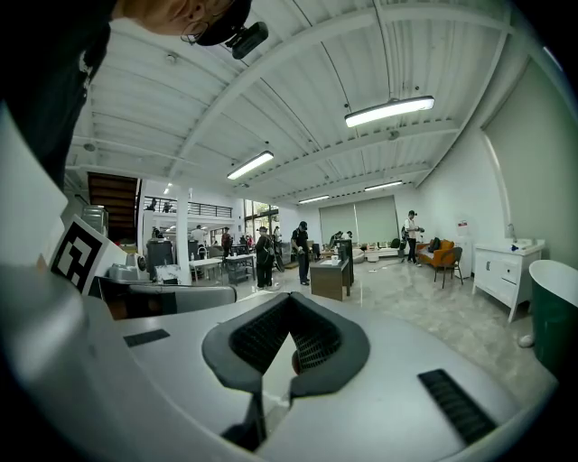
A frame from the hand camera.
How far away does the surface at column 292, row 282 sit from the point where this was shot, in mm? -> 3478
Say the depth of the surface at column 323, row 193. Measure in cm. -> 473.6
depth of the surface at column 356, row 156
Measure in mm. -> 2773
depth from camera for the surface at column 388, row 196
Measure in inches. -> 170.9
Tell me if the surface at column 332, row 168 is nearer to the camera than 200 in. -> Yep
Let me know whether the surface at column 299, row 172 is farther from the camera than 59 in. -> Yep
